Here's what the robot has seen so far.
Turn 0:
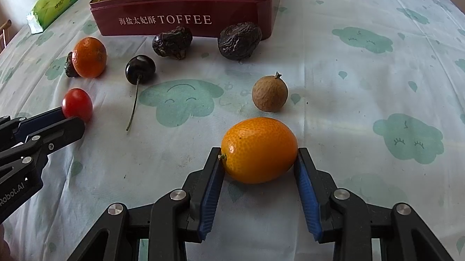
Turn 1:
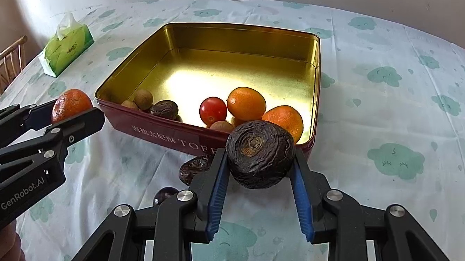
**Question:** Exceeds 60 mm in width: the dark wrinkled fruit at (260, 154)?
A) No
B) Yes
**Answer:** A)

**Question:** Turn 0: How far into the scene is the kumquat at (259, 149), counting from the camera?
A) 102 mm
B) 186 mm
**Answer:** A)

